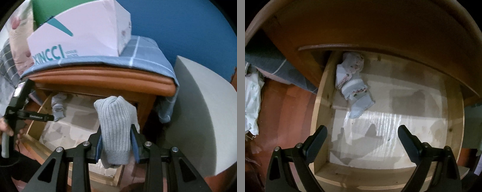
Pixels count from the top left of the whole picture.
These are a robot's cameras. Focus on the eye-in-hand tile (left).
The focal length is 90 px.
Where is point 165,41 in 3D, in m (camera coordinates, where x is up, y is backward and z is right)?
(0.313, -0.348, 0.252)

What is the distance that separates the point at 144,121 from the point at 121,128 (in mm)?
164

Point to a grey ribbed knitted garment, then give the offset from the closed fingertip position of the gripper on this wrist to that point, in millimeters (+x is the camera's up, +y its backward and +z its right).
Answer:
[116,125], offset (11, 34, -2)

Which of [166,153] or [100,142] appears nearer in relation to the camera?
[166,153]

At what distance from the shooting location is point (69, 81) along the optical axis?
0.143 metres

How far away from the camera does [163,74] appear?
10.7 centimetres

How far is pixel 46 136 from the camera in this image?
273 mm

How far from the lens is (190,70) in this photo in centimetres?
19.4

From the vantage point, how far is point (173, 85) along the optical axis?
0.113 meters

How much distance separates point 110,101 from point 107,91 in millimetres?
87

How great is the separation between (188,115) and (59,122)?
447 mm

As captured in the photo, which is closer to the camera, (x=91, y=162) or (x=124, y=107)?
(x=91, y=162)

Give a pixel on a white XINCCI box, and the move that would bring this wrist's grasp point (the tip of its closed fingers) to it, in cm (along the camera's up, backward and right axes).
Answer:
[83,33], offset (15.9, 0.8, -6.2)

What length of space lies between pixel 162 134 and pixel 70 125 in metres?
0.376

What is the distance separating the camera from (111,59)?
118 mm

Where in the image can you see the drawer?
(34, 125)

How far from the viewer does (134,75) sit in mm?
117

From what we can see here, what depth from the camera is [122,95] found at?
18.8cm

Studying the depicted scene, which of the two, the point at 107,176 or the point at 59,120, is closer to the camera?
the point at 107,176

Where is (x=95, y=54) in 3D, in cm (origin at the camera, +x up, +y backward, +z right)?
(8.9, -15.1, -3.9)
